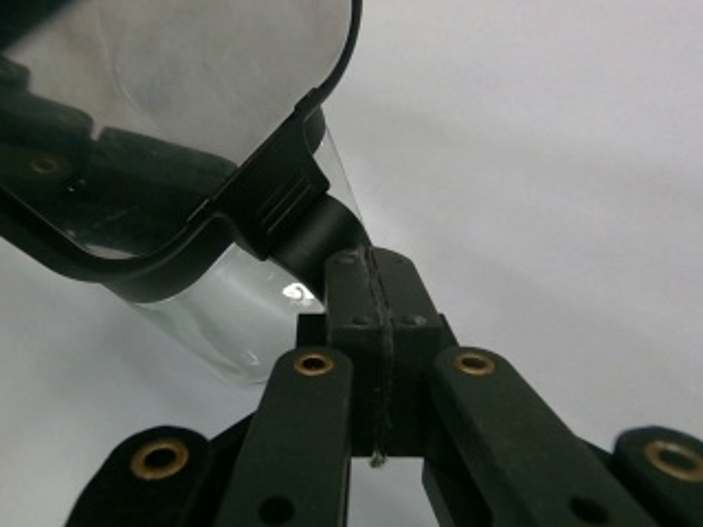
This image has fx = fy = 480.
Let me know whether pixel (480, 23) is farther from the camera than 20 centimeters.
Yes.

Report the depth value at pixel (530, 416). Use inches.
2.4 inches or so.

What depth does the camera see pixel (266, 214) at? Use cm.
About 9.1 centimeters from the camera.

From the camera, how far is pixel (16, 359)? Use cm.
Its depth is about 20.1 centimeters.

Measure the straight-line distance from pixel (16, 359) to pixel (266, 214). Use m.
0.178 meters or so.

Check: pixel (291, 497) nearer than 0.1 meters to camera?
Yes.

